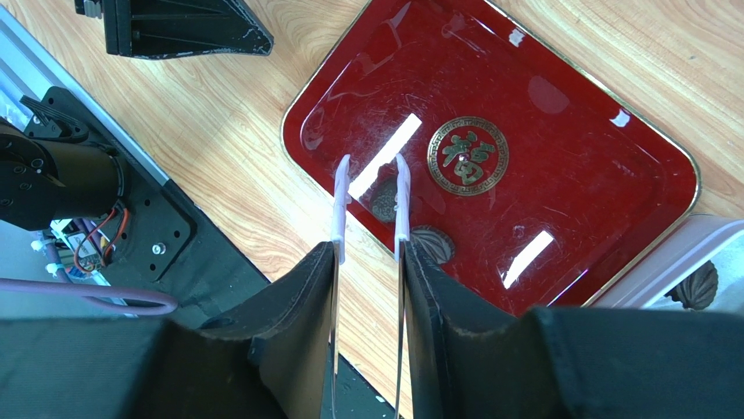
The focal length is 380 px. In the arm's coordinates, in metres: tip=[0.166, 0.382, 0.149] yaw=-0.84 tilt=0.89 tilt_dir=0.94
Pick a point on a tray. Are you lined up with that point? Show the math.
Tray: pixel (554, 187)
Spot straight below the gripper: (411, 228)
Error right in the picture ≈ 0.096 m
Error up in the picture ≈ 0.029 m
Picture right, in the arm's axes = (cos(yaw), sin(yaw)) = (cos(-0.84), sin(-0.84)) = (0.667, -0.745)
Picture up, in the arm's axes = (-sin(yaw), cos(yaw)) = (0.745, 0.667)
Move = error right × picture right + error up × picture up = 0.096 × (0.667, -0.745) + 0.029 × (0.745, 0.667) = (0.086, -0.052) m
New position = tip + move = (0.166, 0.382) + (0.086, -0.052) = (0.252, 0.330) m
Distance to move = √(0.086² + (-0.052)²) = 0.100 m
Lined up (within 0.02 m)? 0.100 ≥ 0.02, so no
